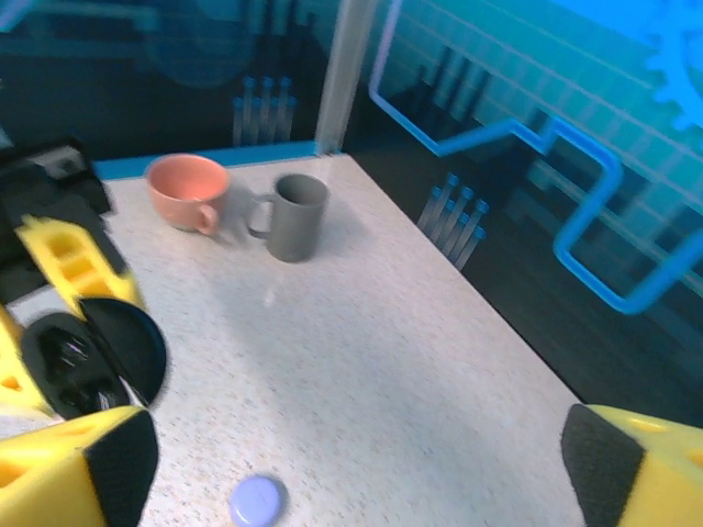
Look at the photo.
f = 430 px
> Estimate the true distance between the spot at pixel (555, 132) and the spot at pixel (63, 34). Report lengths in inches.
27.4 in.
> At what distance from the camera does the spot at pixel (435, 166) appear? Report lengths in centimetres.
75.3 cm.
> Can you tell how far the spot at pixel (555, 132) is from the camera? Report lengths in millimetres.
566 mm.
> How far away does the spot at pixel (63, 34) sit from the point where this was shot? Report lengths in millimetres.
604 mm.
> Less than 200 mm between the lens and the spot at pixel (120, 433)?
Yes.
